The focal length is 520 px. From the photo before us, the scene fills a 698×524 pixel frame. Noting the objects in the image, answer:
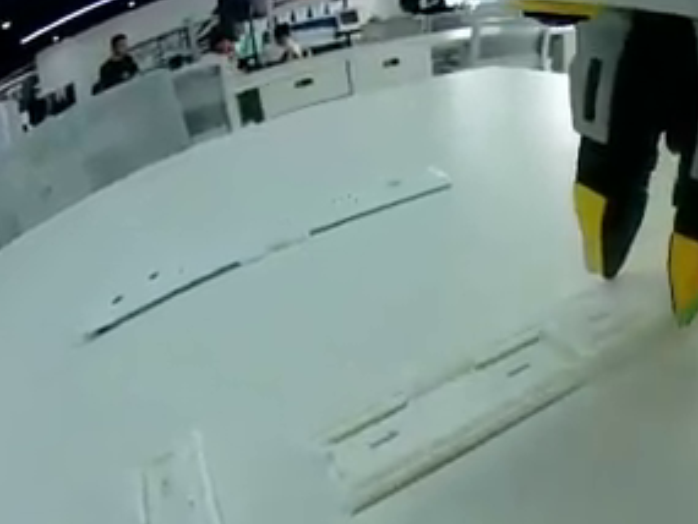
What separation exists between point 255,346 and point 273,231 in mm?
147

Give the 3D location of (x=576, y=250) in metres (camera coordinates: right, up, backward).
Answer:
(0.121, 0.008, -0.260)

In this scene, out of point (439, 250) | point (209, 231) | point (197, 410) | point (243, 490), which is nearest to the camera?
point (243, 490)

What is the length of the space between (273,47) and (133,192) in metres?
4.86

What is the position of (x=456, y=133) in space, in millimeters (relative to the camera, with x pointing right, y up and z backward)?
(106, 137, -531)

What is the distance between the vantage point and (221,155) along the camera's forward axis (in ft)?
2.36

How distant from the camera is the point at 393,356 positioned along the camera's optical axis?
0.711 feet

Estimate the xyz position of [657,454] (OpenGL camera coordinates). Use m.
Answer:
(0.095, -0.060, -0.134)

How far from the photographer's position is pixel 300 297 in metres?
0.29

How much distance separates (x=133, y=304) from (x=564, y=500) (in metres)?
0.31

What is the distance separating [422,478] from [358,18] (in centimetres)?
553.1

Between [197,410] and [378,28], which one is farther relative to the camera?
[378,28]

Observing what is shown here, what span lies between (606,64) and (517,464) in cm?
14.6

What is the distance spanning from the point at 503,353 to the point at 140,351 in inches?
8.21

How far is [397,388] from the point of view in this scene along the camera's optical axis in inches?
7.78

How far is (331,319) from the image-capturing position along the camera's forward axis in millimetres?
256

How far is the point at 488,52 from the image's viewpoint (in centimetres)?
229.8

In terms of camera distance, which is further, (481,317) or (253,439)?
(481,317)

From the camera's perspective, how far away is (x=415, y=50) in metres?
2.27

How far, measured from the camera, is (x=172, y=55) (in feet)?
18.29

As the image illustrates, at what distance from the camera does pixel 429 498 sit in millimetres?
148

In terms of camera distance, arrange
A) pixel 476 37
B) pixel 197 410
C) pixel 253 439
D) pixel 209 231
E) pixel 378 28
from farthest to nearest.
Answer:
pixel 378 28 > pixel 476 37 > pixel 209 231 > pixel 197 410 > pixel 253 439

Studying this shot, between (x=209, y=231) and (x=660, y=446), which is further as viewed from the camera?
(x=209, y=231)
